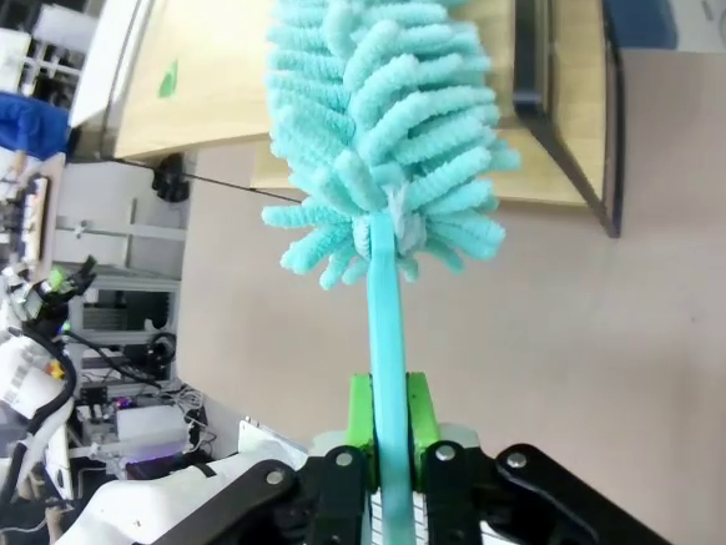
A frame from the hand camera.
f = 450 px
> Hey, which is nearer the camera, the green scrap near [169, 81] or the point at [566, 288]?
the green scrap near [169, 81]
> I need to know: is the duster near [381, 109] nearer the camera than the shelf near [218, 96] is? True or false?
true
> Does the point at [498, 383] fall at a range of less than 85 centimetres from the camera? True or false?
true
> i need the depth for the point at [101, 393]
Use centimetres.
roughly 182.7 centimetres
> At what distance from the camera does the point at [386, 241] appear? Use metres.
roughly 0.134 metres
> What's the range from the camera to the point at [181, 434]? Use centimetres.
roughly 210.2 centimetres
